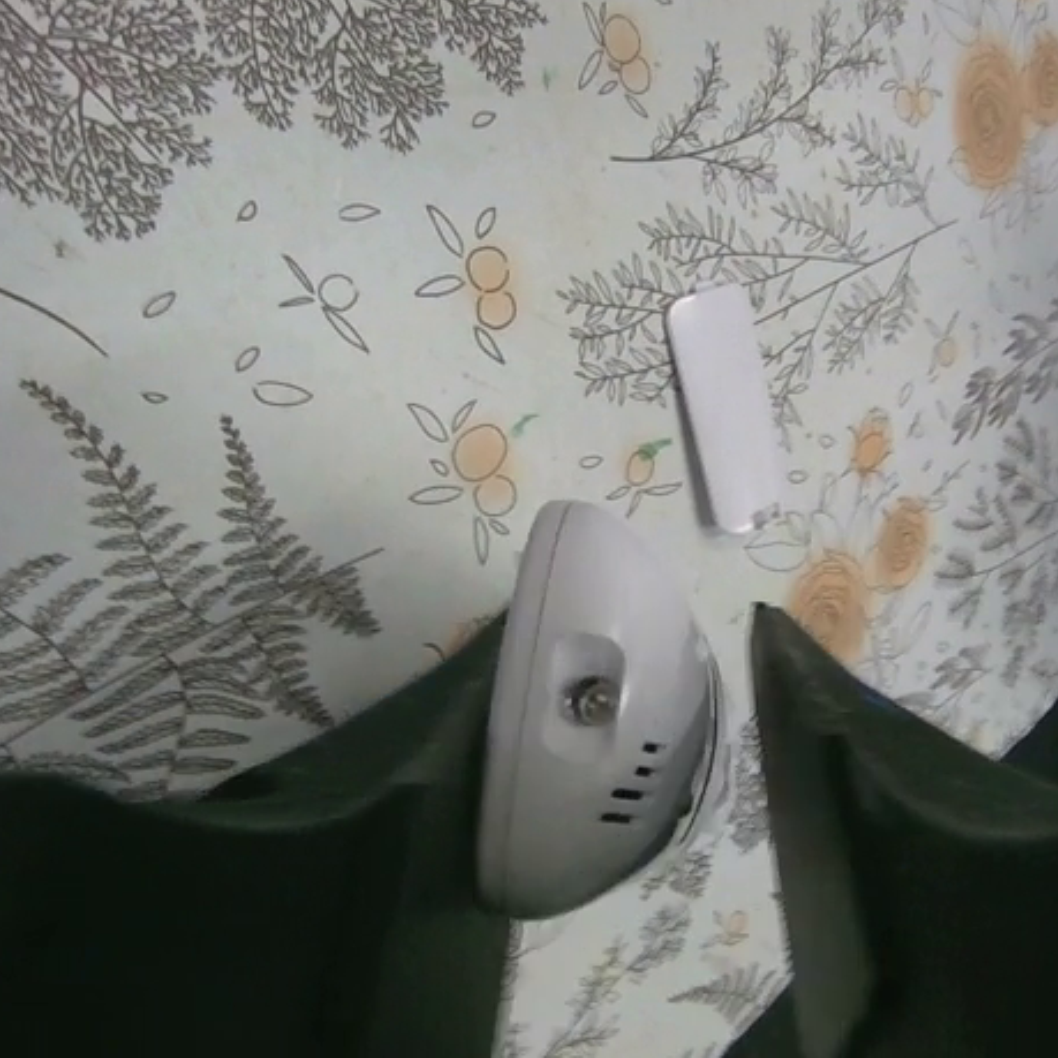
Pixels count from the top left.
The longest visible dimension of the white remote control is 61mm.
